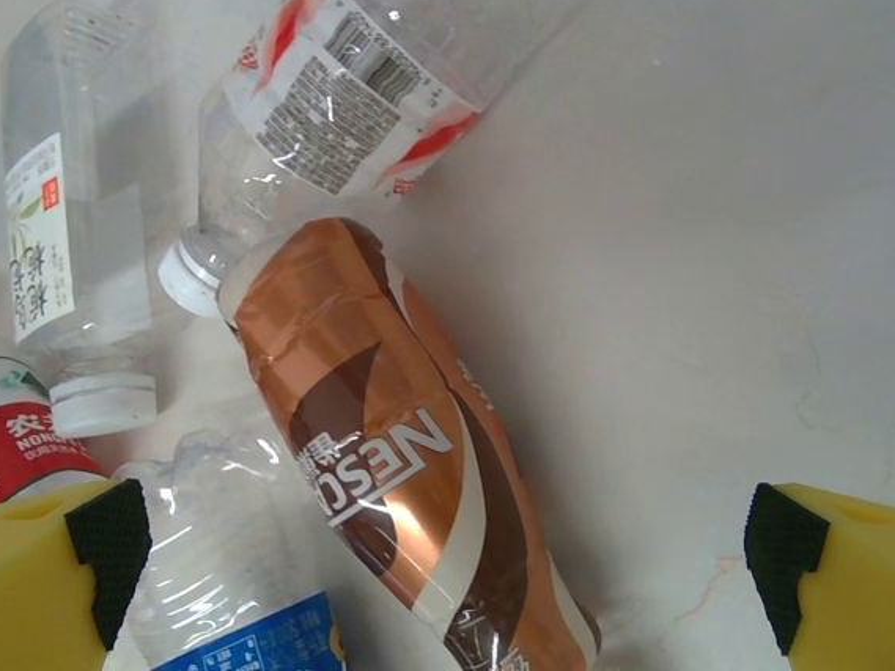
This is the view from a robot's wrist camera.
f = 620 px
### If a scanner bar swept this photo starting at its right side, which would it pass over later, the gold-and-red-labelled bottle near (0, 450) or the white-labelled bottle near (417, 14)?
The gold-and-red-labelled bottle.

### Which side of the brown bottle near (397, 439), left or right, should a spoon go if it must sit between the brown bottle near (397, 439) and the gold-and-red-labelled bottle near (0, 450) in the picture?
Left.

### To focus on the gold-and-red-labelled bottle near (0, 450) instead of the brown bottle near (397, 439), should a photographer set the lens farther or nearer?
Farther.

